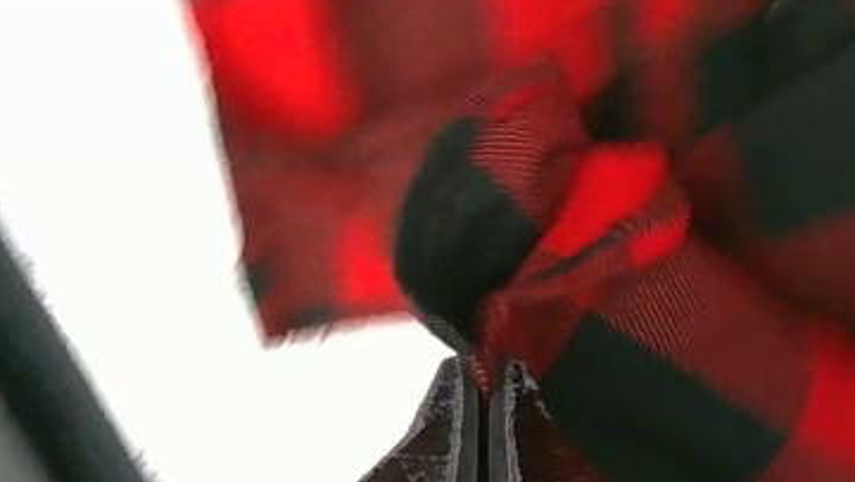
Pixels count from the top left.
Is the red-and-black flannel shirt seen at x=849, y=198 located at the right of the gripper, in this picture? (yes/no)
Yes

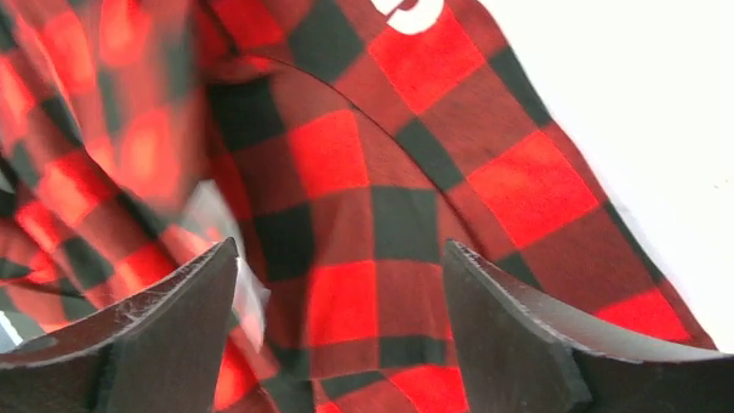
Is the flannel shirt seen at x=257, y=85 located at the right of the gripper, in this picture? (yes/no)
No

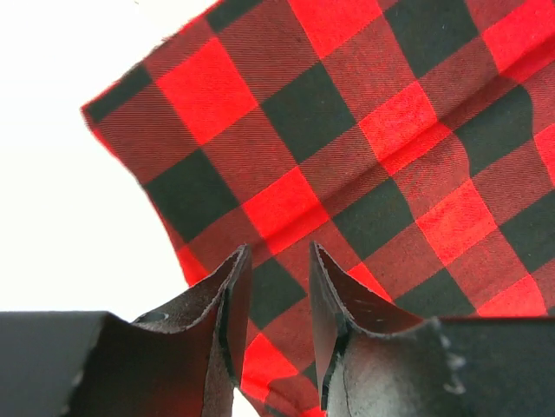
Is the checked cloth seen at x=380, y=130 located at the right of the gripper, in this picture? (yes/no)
Yes

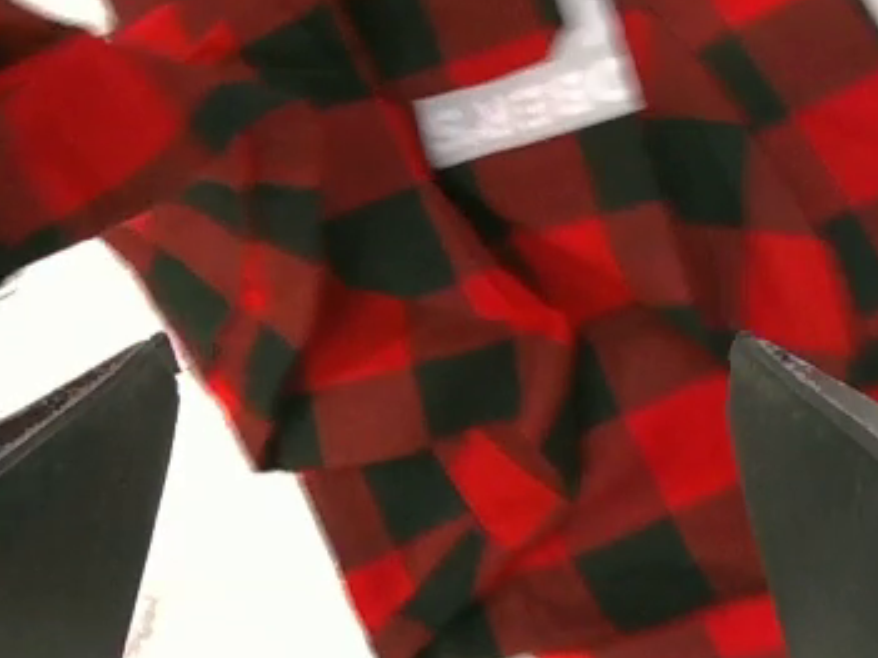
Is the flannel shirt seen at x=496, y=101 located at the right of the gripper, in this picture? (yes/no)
Yes

